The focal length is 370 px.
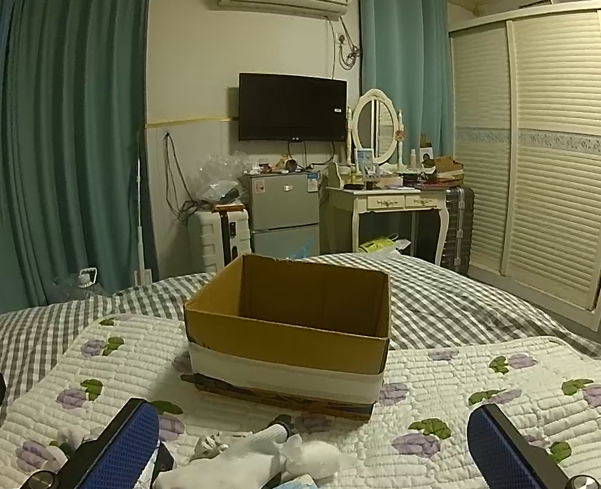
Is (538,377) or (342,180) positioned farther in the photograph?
(342,180)

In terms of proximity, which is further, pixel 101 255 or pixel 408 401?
pixel 101 255

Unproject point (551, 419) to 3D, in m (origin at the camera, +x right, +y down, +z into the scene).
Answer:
(0.251, 0.165, 0.276)

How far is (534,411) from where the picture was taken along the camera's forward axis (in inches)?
11.51

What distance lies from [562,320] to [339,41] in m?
2.337

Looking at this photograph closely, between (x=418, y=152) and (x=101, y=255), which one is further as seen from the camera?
(x=418, y=152)

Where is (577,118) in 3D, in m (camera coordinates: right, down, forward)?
(1.631, -0.829, 1.686)

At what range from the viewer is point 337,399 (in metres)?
0.370

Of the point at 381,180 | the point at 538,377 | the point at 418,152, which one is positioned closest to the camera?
the point at 538,377

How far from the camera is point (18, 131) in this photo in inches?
64.57

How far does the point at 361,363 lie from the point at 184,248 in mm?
2009

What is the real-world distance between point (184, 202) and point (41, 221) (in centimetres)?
92.0

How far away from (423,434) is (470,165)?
2716 millimetres

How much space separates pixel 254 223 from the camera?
194.5 cm

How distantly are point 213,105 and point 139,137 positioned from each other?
476mm

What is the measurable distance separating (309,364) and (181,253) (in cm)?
198.7

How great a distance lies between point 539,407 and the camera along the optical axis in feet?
0.967

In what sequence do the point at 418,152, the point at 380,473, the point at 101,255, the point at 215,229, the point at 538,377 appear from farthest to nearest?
the point at 418,152
the point at 101,255
the point at 215,229
the point at 538,377
the point at 380,473

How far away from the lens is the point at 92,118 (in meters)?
1.877

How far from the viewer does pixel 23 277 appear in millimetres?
1800

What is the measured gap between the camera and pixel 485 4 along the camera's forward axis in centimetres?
253.7

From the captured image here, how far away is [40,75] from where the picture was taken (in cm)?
164.1

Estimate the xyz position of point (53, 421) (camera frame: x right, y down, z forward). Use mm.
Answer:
(-295, 194, 327)
